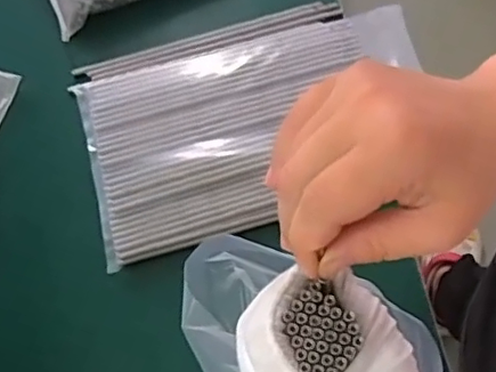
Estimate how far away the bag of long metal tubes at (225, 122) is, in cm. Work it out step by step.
Endpoints: (88, 154), (419, 65)
Physical size ≈ 31.7 cm
Size in the image = sqrt((419 - 88)^2 + (154 - 65)^2) = 343 px
Focal length ≈ 650 px
Distance = focal length * physical size / size in the image = 650 * 31.7 / 343 = 60.1 cm
